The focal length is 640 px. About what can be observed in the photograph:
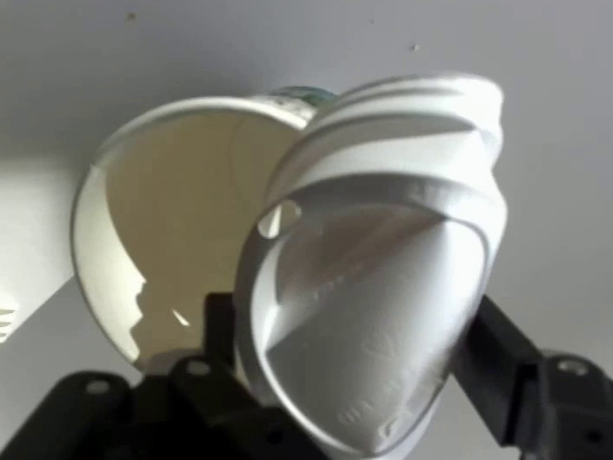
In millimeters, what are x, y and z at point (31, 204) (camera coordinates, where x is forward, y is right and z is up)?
(270, -121, 11)

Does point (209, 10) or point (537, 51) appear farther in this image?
point (537, 51)

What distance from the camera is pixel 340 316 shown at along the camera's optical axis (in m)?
0.148

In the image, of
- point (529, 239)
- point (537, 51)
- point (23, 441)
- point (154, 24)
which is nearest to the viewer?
point (23, 441)

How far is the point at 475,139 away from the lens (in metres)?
0.147

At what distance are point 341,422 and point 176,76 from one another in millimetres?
165

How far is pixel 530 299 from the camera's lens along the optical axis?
1.026 feet

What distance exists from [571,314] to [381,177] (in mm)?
215

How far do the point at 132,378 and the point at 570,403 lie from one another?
236mm

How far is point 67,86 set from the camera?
0.255 meters

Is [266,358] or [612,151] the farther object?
[612,151]

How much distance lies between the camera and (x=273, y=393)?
15.1cm

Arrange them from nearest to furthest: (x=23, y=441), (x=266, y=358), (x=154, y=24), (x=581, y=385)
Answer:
(x=23, y=441), (x=581, y=385), (x=266, y=358), (x=154, y=24)

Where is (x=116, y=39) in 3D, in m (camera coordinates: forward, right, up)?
(0.252, -0.076, 0.076)

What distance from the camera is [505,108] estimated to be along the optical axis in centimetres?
28.0

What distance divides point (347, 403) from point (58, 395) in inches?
2.72

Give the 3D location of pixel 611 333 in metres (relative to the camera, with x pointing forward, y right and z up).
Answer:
(0.324, 0.144, -0.050)

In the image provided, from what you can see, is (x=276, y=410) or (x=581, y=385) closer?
(x=276, y=410)

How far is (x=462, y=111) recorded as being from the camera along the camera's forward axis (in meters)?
0.148

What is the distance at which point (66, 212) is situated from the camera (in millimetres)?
273

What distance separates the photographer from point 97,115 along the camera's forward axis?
0.260 m

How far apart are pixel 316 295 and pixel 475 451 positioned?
0.234 metres

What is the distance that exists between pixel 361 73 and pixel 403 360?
0.498 ft
